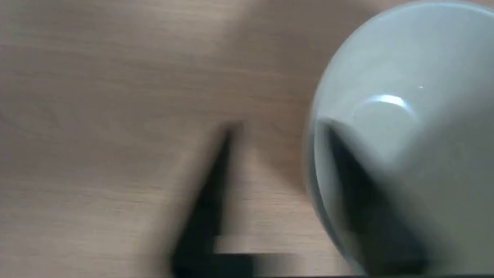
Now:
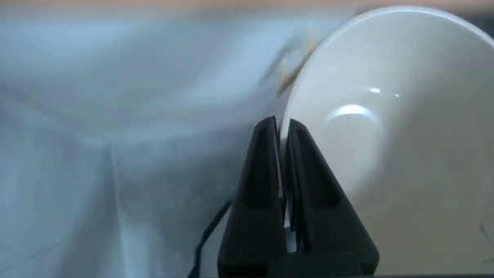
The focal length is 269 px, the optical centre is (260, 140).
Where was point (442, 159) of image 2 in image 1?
out of view
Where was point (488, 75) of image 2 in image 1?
out of view
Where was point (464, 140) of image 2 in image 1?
out of view
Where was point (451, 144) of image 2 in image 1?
out of view
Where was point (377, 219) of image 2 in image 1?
out of view
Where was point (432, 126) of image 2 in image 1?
out of view
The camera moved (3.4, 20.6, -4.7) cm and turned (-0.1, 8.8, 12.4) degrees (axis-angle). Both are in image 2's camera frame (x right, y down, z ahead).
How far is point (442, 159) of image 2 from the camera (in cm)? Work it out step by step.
In image 1: out of view, so can't triangulate
Estimated depth ≈ 14.5 cm
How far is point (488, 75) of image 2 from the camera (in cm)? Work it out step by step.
In image 1: out of view, so can't triangulate
Estimated depth ≈ 12.3 cm
